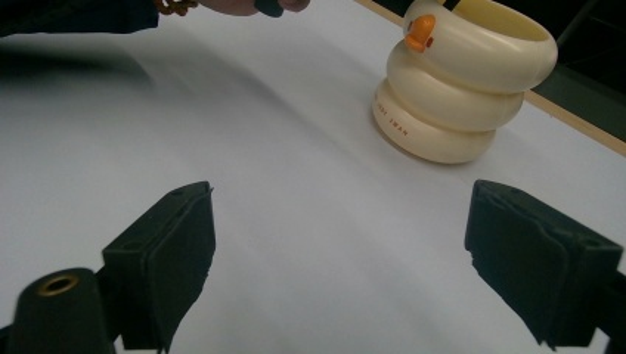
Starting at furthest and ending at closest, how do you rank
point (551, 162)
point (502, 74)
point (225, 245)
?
1. point (551, 162)
2. point (502, 74)
3. point (225, 245)

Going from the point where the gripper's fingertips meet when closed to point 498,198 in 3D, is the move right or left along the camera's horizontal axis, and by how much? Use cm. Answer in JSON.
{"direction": "right", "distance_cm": 3.9}

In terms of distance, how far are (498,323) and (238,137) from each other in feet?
0.636

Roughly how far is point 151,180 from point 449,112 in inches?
7.61

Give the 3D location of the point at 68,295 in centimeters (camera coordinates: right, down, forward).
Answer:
(-4.1, 2.0, 5.3)

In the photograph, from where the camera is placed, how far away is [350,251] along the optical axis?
0.183m

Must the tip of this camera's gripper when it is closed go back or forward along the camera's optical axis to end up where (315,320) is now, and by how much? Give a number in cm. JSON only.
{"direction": "forward", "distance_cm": 4.0}

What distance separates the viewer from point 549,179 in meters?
0.277

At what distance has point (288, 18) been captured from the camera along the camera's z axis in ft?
1.264

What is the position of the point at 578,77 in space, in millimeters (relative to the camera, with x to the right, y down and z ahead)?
(1117, -418, 1340)

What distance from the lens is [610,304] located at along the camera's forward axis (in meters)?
0.062

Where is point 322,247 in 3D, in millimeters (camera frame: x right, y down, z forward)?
(6, 40, 181)

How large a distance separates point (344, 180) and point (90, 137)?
163 millimetres

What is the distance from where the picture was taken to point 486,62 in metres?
0.189

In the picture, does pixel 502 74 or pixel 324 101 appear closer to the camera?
pixel 502 74

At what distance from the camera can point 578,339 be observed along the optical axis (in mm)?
68

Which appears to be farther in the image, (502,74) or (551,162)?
(551,162)

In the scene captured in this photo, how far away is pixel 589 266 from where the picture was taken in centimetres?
6.3

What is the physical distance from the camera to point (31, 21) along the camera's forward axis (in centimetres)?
19.0

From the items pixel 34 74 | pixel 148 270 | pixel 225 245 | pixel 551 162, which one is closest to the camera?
pixel 148 270

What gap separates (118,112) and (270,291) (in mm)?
161

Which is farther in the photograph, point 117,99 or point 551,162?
point 551,162

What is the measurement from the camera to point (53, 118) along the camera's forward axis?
0.201 meters

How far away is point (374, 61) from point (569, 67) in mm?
1458

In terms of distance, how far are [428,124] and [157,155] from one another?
0.604 feet

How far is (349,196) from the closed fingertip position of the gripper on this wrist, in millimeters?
100

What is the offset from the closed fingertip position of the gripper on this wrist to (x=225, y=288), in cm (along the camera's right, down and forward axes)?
(-5.1, 4.7, 4.1)
